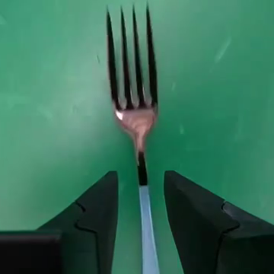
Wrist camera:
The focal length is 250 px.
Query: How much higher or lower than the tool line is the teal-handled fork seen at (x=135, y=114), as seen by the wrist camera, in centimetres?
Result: 2.6 up
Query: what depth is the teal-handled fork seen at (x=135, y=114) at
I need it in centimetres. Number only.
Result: 12.1
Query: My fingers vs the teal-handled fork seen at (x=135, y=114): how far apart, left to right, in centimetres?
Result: 0.2 to the left
